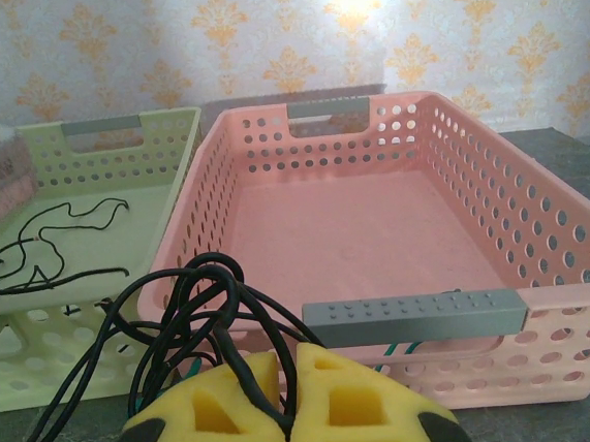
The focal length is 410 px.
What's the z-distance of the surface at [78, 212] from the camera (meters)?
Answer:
0.400 m
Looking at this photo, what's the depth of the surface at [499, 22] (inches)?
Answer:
17.8 in
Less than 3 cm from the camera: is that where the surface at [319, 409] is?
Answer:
no
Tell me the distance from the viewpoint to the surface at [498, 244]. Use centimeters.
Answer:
27.7 cm
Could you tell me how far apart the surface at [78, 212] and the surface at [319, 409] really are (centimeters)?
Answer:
40.2 cm
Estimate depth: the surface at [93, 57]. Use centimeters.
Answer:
43.5 cm
